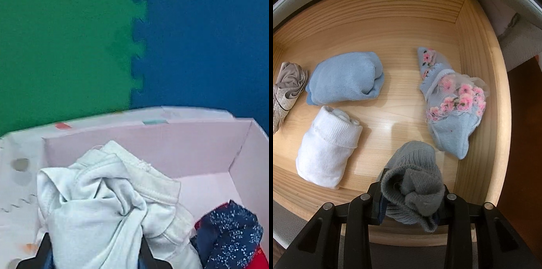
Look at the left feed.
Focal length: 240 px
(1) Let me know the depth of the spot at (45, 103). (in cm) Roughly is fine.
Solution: 45
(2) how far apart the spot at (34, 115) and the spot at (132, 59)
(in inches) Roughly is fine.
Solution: 9
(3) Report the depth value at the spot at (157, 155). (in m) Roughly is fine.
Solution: 0.34
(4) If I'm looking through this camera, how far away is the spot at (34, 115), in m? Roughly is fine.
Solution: 0.46
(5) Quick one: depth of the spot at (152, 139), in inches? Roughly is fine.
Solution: 13
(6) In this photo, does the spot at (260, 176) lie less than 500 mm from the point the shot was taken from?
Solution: yes
